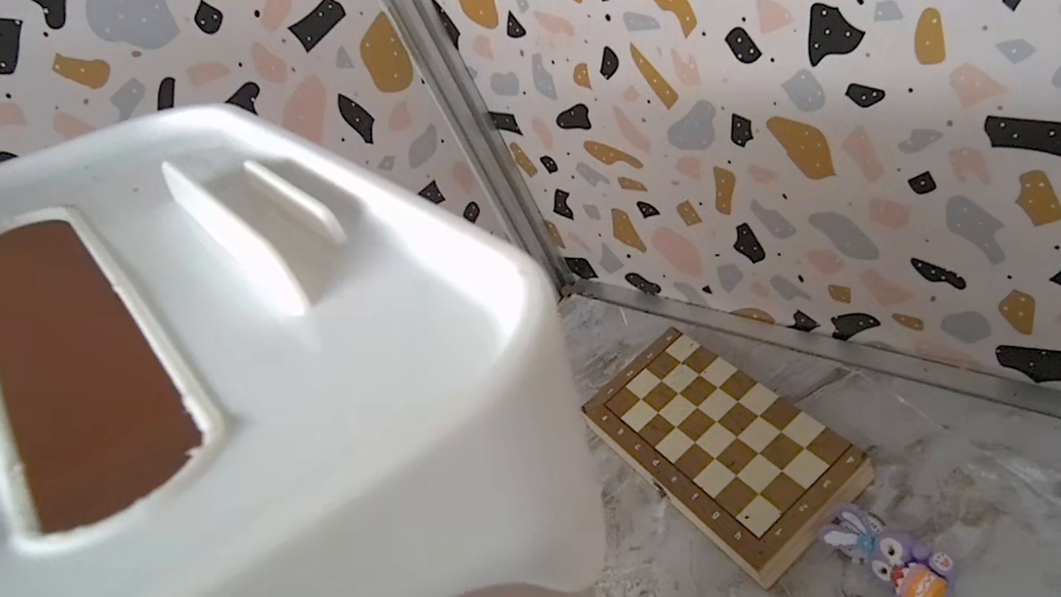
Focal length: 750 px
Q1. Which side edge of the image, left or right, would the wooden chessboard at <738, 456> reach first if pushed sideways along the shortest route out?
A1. Right

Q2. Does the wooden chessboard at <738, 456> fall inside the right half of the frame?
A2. Yes

